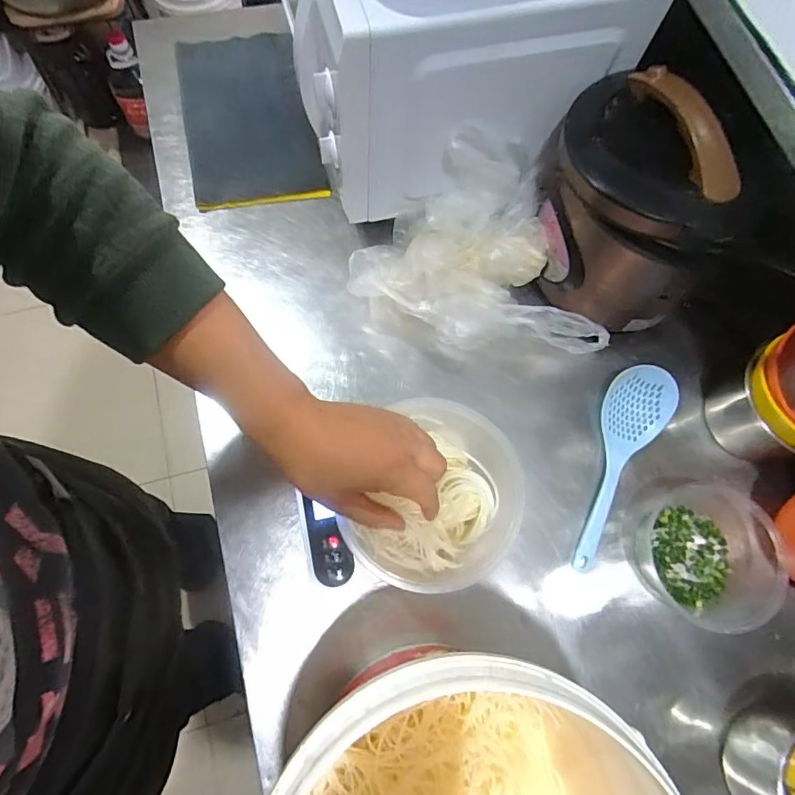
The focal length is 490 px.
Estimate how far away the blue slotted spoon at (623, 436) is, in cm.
56.8
